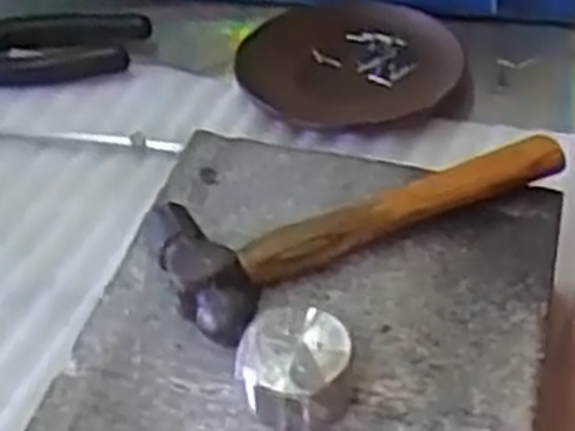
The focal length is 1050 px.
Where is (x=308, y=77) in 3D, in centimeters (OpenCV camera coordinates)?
(1.1, -7.3, 55.6)

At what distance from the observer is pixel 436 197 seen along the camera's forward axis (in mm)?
380

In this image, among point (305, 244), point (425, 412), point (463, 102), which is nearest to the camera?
point (425, 412)

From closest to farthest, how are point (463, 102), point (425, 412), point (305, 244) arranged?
point (425, 412) < point (305, 244) < point (463, 102)

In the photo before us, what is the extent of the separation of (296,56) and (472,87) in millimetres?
98

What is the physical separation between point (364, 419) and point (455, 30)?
0.306 meters

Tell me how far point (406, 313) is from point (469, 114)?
0.193 metres

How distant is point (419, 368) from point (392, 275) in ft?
0.142

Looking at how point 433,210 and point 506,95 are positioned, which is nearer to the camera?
point 433,210

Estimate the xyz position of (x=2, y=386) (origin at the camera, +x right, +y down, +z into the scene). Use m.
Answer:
(-0.109, 0.066, 0.420)

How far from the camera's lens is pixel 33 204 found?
1.645 feet

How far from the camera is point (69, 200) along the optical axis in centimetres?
50.0

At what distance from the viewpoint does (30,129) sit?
54.6cm

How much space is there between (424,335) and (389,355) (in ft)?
0.046

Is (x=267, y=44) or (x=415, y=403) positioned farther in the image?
(x=267, y=44)

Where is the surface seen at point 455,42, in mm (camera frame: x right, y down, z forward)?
(90, -93, 561)

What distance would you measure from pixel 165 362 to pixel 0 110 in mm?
266

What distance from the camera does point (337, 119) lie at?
20.51 inches

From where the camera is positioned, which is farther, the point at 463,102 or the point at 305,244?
the point at 463,102

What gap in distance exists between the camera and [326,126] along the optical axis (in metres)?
0.514

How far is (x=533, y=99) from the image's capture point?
1.802 feet

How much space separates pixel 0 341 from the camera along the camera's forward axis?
1.446ft

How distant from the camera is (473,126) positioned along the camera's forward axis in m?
0.517
